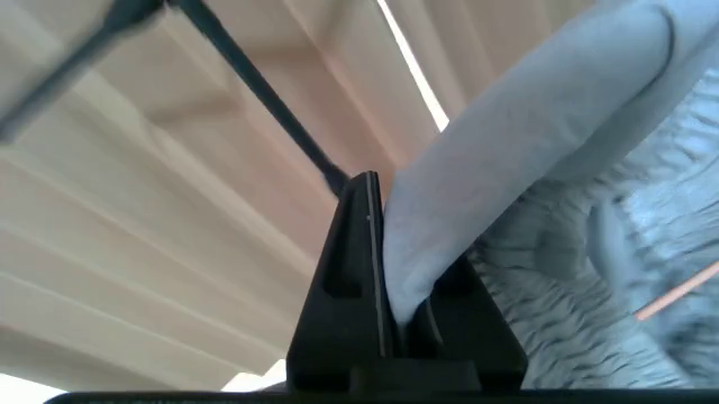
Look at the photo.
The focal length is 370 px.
(1) I'd like to know the distance between the point at <129, 157> and the point at <217, 106>. [cm] Number only.
Solution: 20.0
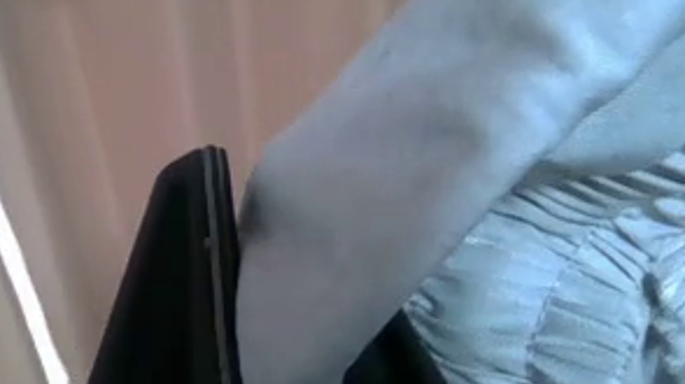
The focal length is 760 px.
(2) I'd like to know the distance between the point at <99, 203> and the point at <80, 8>. [cm] Number only.
Solution: 21.4
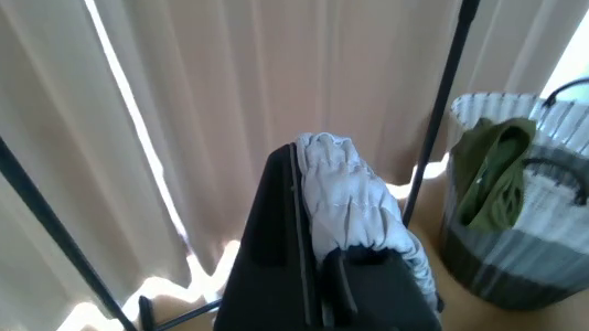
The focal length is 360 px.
(3) I'd like to know the distance between the point at <534, 326> and the point at <227, 135>. [cm] Number only.
Solution: 93.0
